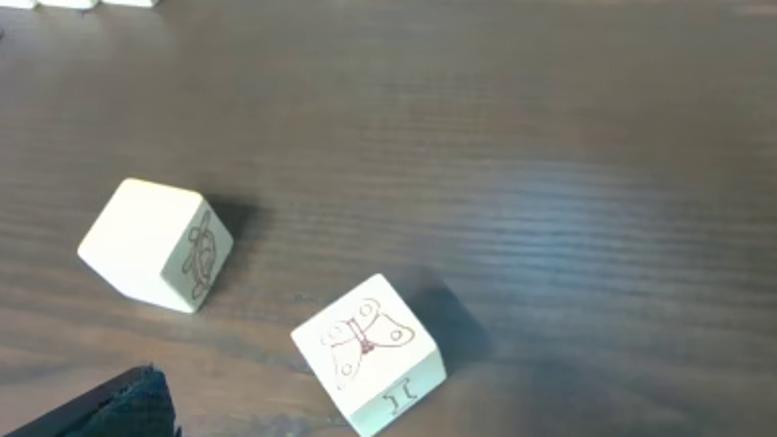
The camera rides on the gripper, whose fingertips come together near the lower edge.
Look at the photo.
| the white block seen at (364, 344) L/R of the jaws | left |
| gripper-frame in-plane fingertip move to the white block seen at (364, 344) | left by 33 mm, then down by 46 mm |
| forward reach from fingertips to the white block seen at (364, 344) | 73 mm |
